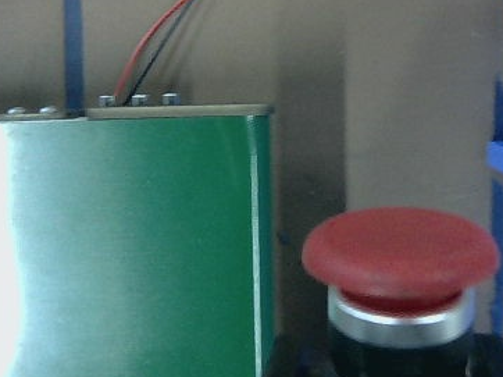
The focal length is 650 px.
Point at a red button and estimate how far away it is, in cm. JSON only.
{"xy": [396, 259], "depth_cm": 13.8}
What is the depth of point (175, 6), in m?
0.356
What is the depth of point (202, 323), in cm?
30.2
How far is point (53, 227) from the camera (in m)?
0.297
